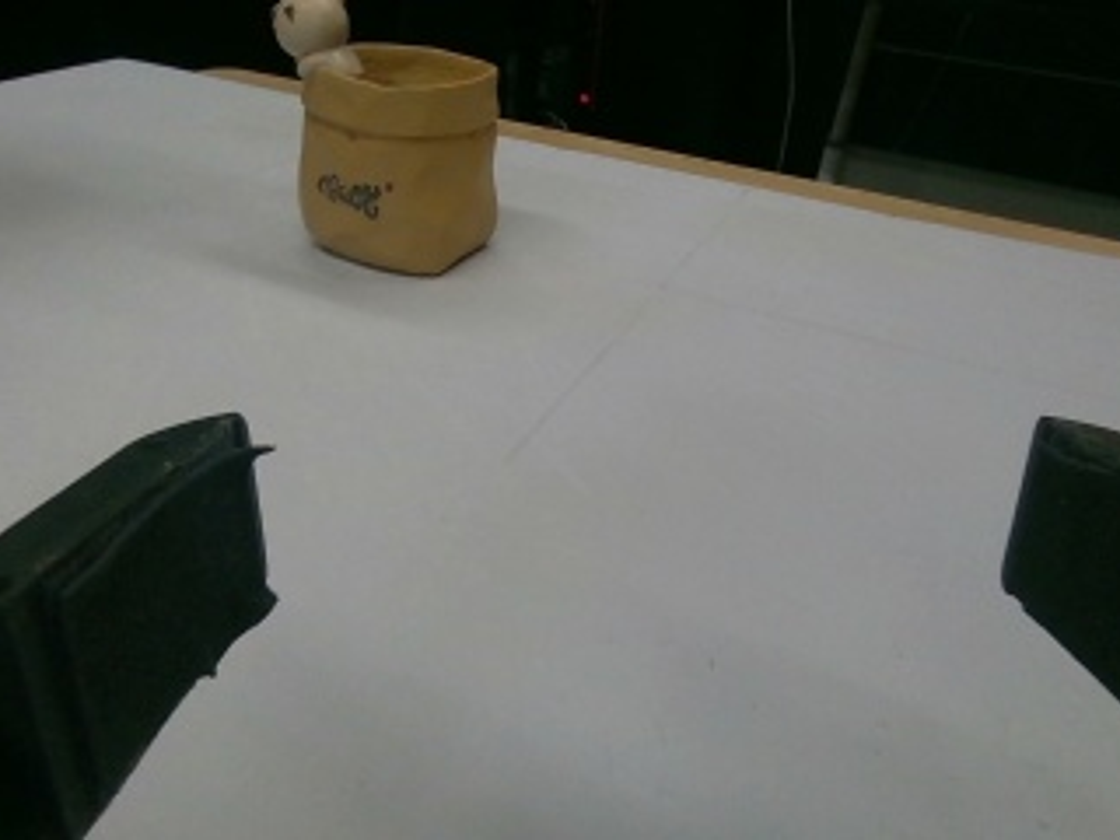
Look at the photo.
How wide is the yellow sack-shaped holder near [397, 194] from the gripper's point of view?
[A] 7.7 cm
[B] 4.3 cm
A
